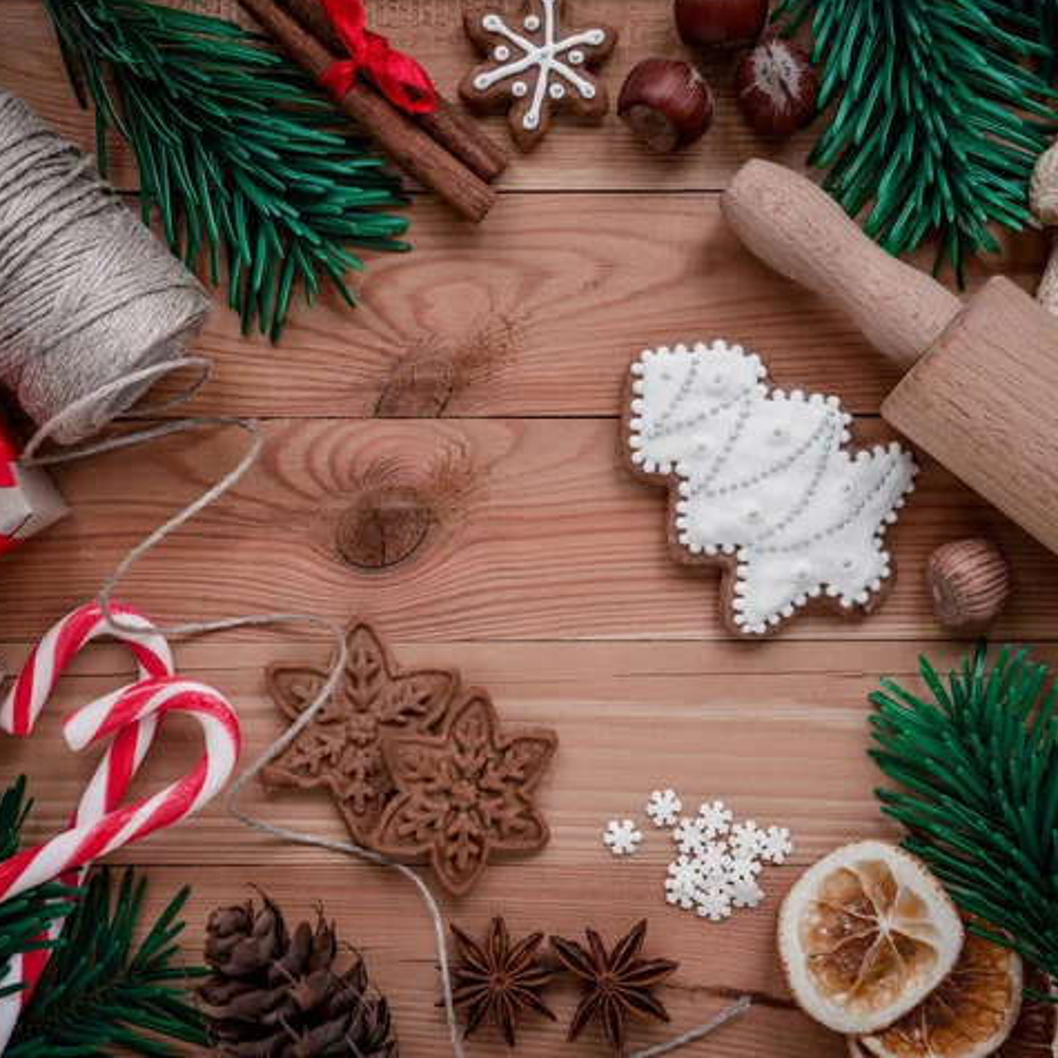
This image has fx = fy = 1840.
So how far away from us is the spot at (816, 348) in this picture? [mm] It's 475 mm away.
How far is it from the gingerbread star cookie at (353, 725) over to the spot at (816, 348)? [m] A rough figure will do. About 0.15 m, straight-line.
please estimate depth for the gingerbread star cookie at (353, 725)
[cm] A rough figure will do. I'd estimate 47 cm.
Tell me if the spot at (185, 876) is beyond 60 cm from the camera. No
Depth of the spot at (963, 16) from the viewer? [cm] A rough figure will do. Roughly 45 cm from the viewpoint.
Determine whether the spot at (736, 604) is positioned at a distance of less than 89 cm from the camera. Yes
